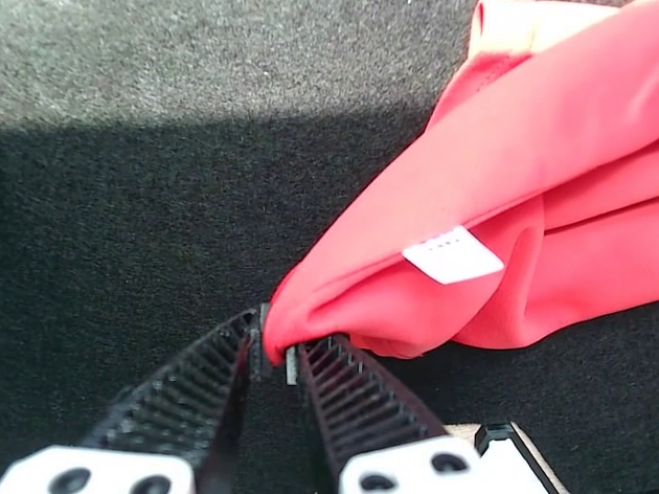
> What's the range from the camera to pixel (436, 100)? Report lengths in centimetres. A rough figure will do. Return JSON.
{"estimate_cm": 17}
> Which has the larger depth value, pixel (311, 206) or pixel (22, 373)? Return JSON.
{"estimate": "pixel (22, 373)"}
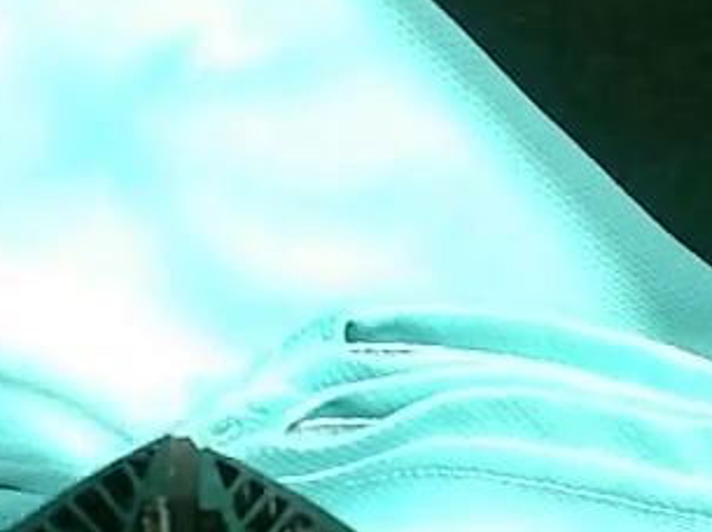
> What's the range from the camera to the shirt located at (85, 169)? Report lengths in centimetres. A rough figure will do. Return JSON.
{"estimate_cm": 17}
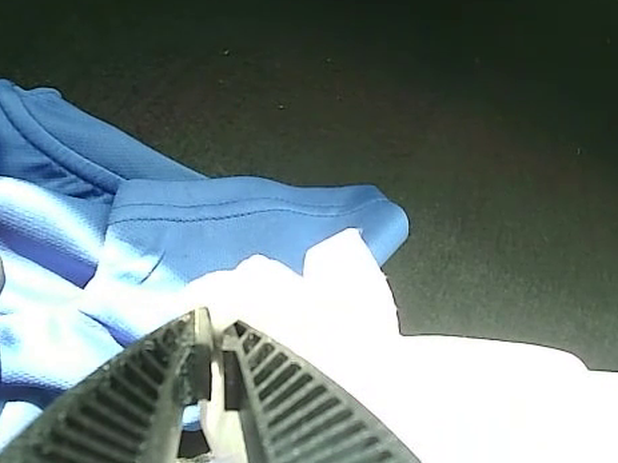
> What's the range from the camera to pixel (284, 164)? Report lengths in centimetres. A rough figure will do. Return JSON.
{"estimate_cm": 25}
